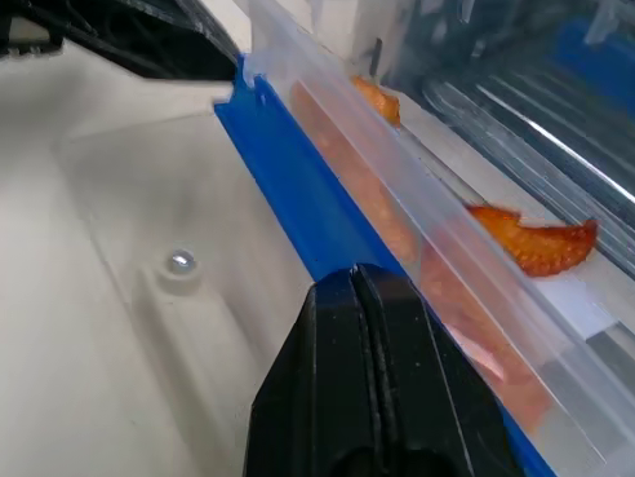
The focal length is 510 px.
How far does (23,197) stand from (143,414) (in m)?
0.114

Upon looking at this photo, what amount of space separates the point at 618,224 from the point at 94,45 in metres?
0.208

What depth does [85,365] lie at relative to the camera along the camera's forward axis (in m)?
0.165

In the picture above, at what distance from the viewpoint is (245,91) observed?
0.144m

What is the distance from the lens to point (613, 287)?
0.194 metres

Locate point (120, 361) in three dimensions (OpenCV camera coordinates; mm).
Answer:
(-64, 40, 167)

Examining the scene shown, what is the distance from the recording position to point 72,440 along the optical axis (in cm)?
14.9

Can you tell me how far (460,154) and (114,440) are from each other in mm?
177

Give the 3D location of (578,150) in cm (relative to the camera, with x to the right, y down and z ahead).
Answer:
(12.3, -4.1, 23.5)

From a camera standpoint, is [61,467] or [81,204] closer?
[61,467]

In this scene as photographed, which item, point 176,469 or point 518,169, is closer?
point 176,469

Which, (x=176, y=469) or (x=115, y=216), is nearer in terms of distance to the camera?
(x=176, y=469)

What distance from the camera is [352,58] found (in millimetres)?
228

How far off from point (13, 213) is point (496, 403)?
0.206 m

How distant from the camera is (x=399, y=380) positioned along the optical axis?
6.2 cm

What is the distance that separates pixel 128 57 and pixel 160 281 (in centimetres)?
8.1

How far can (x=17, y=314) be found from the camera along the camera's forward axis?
0.176 metres

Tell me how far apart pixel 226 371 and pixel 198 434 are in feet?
0.072

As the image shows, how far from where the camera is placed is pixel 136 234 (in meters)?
0.205

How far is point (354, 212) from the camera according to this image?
0.116 metres

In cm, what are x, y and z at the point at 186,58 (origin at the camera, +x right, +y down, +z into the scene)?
(-3.7, -5.1, 14.6)
